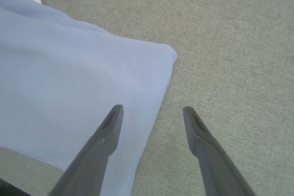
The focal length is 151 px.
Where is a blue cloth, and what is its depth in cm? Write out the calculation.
Position in the image: (43, 78)
Opposite edges: (21, 153), (67, 15)
Size in the image = √((67 - 21)² + (153 - 15)²) = 145 px
Physical size ≈ 15.4 cm
Depth = focal length · physical size / size in the image = 151 · 15.4 / 145 = 16.0 cm
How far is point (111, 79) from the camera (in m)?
0.149
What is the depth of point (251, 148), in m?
0.147
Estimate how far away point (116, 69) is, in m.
0.152
